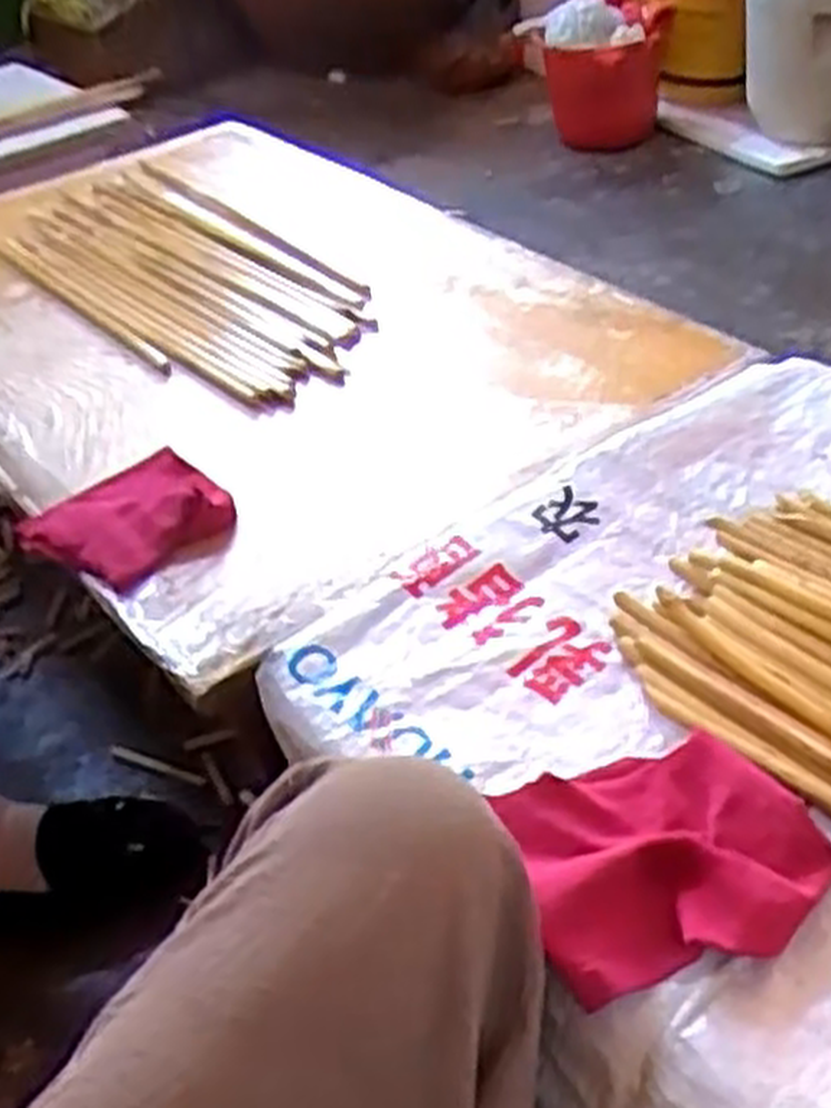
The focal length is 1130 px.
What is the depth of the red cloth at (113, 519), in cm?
84.2
